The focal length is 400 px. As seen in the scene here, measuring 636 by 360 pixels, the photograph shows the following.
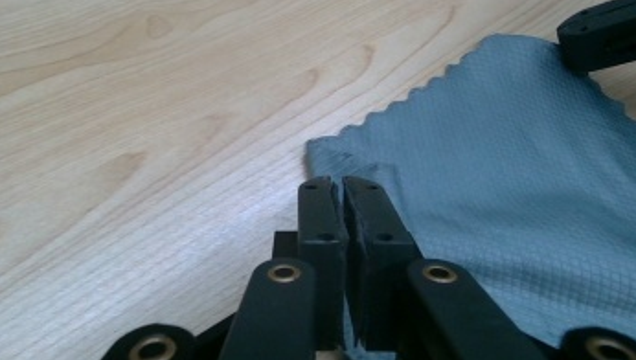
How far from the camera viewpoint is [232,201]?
0.141 meters

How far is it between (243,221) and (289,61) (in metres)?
0.081

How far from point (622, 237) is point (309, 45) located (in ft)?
0.480

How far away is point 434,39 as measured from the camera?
20.6cm

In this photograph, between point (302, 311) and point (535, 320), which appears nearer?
point (302, 311)

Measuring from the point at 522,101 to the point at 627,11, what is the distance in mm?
53

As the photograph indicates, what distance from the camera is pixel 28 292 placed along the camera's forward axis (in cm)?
11.4

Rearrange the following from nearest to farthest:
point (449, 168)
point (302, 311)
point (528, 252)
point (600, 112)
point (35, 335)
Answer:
point (302, 311) < point (35, 335) < point (528, 252) < point (449, 168) < point (600, 112)

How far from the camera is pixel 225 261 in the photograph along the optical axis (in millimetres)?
130

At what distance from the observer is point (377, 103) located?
0.177 metres

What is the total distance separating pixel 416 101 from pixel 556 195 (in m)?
0.068

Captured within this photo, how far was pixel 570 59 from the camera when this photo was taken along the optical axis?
0.635 ft

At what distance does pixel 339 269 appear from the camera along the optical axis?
0.259 ft

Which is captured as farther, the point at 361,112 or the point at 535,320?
the point at 361,112

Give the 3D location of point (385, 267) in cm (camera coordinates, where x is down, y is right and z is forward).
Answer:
(1.7, 1.3, 7.8)

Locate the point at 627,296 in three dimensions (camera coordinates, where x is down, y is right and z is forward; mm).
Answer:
(36, 94, 125)

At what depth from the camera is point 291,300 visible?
2.53 inches

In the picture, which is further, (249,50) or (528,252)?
(249,50)

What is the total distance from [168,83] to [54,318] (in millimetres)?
96

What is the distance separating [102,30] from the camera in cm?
17.0

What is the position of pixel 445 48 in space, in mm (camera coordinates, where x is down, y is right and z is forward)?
(-66, 64, 205)

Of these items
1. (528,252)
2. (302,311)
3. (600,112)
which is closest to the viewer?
(302,311)
